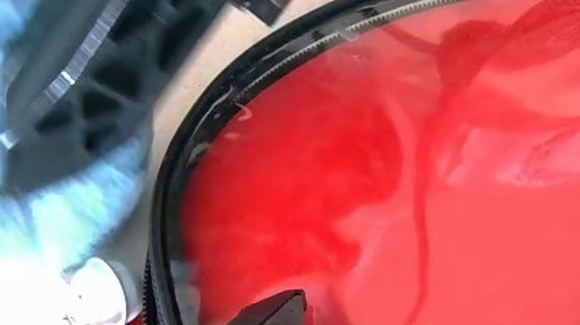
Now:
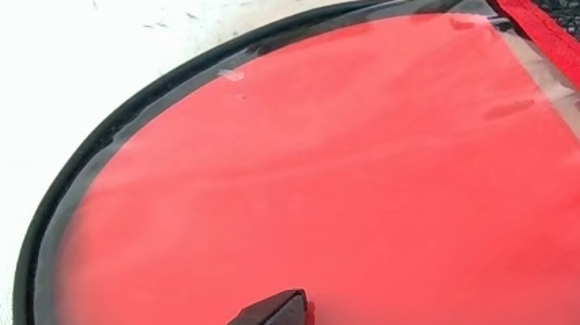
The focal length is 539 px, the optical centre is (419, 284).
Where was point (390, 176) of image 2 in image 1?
[495, 152]
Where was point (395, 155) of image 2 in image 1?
[499, 131]
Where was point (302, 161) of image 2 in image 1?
[408, 134]
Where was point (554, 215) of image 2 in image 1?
out of view
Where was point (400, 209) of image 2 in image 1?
[505, 184]
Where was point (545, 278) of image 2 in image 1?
out of view
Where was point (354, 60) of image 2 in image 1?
[457, 36]
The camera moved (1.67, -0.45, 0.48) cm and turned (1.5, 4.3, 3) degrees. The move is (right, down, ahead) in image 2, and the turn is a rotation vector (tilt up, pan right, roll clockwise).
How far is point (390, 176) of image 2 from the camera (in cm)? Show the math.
In image 1: (495, 152)
Lens distortion: small
Without the rotation = (495, 152) rotated by (-1.5, -4.3, -3) degrees = (447, 165)
Disparity in x = 447 − 390 = 57 px
Pixels from centre = 447 − 419 = 28 px
Depth = (focal length × move right − pixels from centre × move ahead) ÷ disparity = (539 × 1.67 − 28 × 0.48) ÷ 57 = (900.13 − 13.44) ÷ 57 = 886.69 ÷ 57 = 15.6 cm
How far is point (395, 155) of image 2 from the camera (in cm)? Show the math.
In image 1: (499, 131)
Lens distortion: small
Without the rotation = (499, 131) rotated by (-1.5, -4.3, -3) degrees = (450, 144)
Disparity in x = 450 − 395 = 55 px
Pixels from centre = 450 − 419 = 31 px
Depth = (focal length × move right − pixels from centre × move ahead) ÷ disparity = (539 × 1.67 − 31 × 0.48) ÷ 55 = (900.13 − 14.88) ÷ 55 = 885.25 ÷ 55 = 16.1 cm
